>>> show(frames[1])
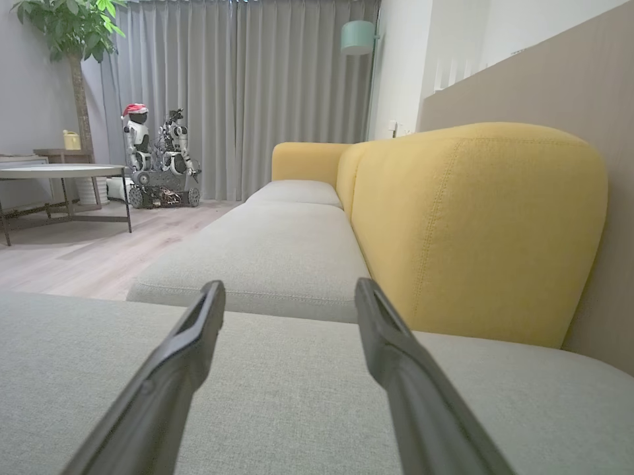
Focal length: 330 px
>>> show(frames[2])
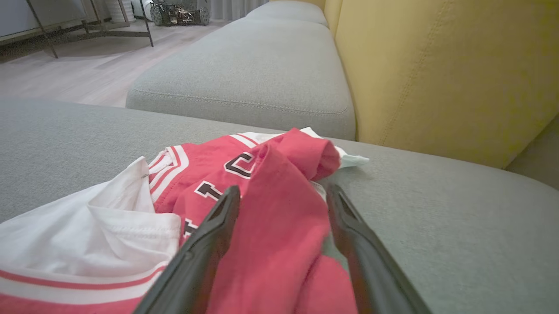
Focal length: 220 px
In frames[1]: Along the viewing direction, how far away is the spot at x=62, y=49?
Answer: 9.1 ft
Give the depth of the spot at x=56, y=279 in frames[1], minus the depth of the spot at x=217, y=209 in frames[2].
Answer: 4.3 ft
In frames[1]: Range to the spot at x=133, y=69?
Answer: 11.6 ft
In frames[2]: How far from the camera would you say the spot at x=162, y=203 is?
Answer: 0.6 ft
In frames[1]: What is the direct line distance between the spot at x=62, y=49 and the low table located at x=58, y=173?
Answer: 5.8 ft
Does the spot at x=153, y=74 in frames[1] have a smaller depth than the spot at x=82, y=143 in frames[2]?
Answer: no
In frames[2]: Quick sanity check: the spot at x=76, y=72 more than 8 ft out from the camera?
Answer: no
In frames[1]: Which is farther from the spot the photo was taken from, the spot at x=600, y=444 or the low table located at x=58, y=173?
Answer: the low table located at x=58, y=173
